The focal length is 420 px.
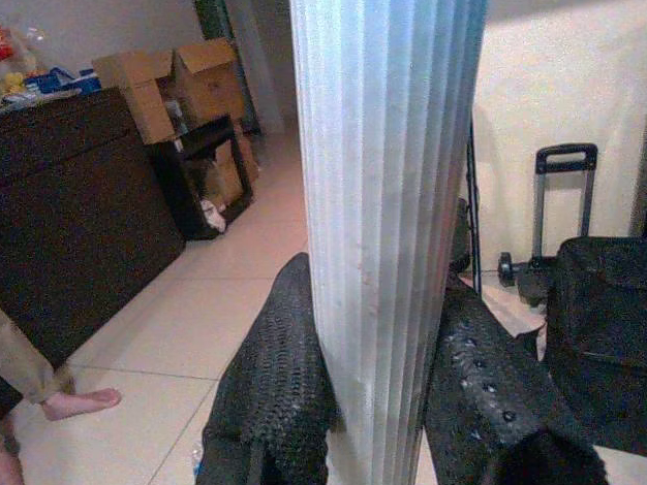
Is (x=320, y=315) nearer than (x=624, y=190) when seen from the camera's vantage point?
Yes

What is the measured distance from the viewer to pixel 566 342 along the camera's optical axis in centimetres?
84.6

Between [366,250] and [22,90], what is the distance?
1826mm

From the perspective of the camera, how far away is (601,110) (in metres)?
0.996

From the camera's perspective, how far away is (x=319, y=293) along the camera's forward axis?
0.064 m

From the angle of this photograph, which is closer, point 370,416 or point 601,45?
point 370,416

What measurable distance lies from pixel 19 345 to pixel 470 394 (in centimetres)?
130.3

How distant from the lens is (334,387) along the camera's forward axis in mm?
73

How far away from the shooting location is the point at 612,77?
0.968 m

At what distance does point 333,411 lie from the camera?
0.266 feet

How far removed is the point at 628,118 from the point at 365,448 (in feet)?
3.960

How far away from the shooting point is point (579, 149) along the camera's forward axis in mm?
1010

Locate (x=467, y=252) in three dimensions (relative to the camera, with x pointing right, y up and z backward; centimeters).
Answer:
(32.0, -2.1, -92.3)

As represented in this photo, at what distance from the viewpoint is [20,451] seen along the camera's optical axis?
3.511 feet

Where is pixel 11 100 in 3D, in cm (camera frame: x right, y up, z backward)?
(-97.1, 44.3, -130.0)

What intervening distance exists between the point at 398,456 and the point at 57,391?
1310 millimetres

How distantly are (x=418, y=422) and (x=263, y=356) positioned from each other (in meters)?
0.038

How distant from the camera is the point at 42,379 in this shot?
3.589ft

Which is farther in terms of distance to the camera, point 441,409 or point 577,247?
point 577,247

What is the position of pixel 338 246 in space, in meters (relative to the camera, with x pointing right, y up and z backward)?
(0.002, -0.001, -0.062)
